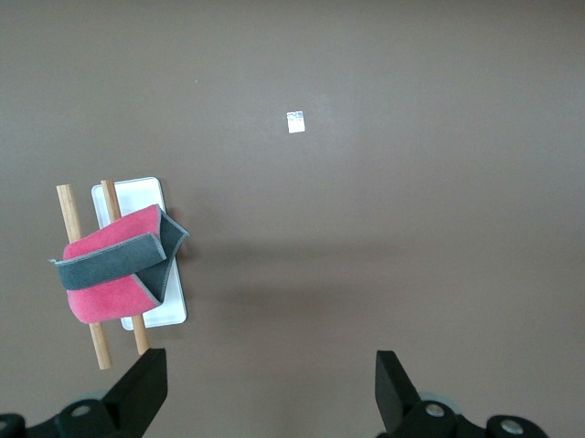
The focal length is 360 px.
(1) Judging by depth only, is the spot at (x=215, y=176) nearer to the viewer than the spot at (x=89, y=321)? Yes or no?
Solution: No.
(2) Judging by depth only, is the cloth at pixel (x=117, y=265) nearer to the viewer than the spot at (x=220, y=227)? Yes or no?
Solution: Yes.
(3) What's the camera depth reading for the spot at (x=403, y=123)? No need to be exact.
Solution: Around 54 cm.
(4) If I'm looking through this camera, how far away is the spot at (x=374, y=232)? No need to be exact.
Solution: Around 57 cm.
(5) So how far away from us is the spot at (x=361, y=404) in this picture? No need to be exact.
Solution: Around 61 cm.
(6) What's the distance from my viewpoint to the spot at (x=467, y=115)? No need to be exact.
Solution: Around 54 cm.
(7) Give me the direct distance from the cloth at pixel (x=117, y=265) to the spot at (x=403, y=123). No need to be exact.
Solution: Around 45 cm.
